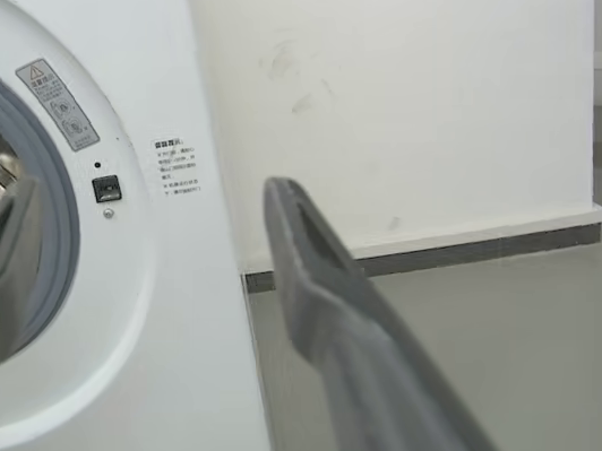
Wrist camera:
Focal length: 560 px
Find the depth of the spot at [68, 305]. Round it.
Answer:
50cm.
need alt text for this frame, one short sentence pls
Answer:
A robot gripper reaches out beside a white front-loading appliance near a scuffed wall.
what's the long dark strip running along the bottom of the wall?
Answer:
It's a grey skirting board.
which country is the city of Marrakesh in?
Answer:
Morocco
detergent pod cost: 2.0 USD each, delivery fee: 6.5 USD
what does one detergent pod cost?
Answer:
2.0 USD
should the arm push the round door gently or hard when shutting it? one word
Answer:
Gently
